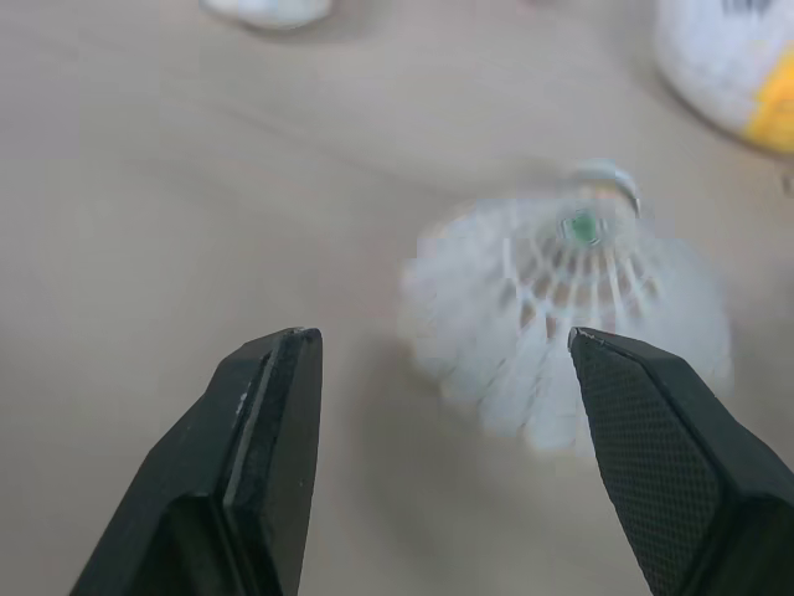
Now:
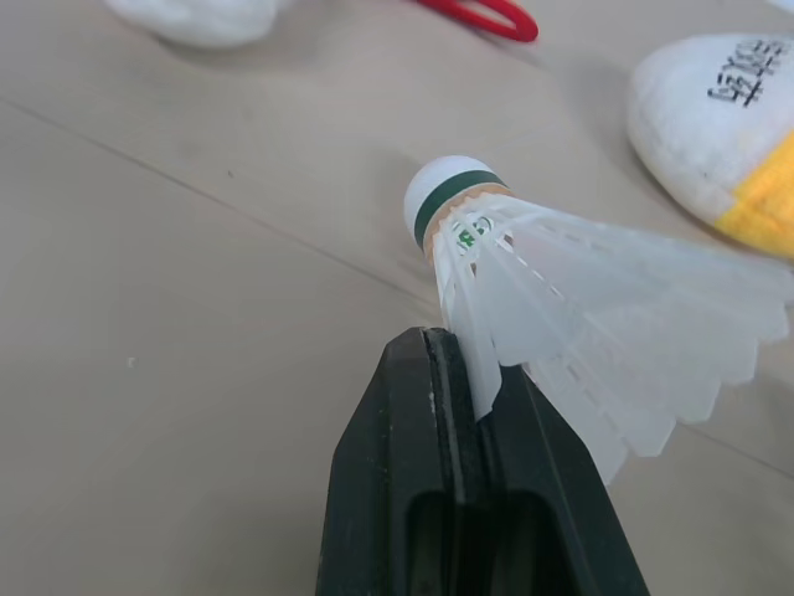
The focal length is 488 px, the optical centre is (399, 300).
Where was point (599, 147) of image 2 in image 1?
[630, 77]
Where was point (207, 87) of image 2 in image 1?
[284, 60]
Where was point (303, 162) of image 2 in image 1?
[359, 108]
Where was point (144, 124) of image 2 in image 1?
[239, 91]
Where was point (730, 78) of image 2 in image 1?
out of view
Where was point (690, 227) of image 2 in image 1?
[722, 140]
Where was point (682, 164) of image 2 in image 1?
[702, 77]
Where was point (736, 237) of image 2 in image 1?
[766, 142]
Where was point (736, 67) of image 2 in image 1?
out of view
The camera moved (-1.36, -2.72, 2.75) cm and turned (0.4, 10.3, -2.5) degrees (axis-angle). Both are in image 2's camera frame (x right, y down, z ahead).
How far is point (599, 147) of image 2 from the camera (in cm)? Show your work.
In image 1: (630, 77)
Lens distortion: small
Without the rotation = (630, 77) rotated by (-0.4, -10.3, 2.5) degrees = (538, 103)
Parallax in x = 538 - 599 = -61 px
Pixels from centre = 538 - 399 = 139 px
Depth = (focal length · move right - pixels from centre · move ahead) / parallax = (488 · (-1.36) - 139 · 2.75) / (-61) = (-663.68 - 382.25) / (-61) = -1045.93 / (-61) = 17.1 cm
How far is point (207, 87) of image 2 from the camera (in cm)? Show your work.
In image 1: (284, 60)
Lens distortion: small
Without the rotation = (284, 60) rotated by (-0.4, -10.3, 2.5) degrees = (198, 43)
Parallax in y = 43 - 87 = -44 px
Pixels from centre = 43 - 300 = -257 px
Depth = (focal length · move down - pixels from centre · move ahead) / parallax = (488 · (-2.72) - (-257) · 2.75) / (-44) = (-1327.36 - (-706.75)) / (-44) = -620.61 / (-44) = 14.1 cm
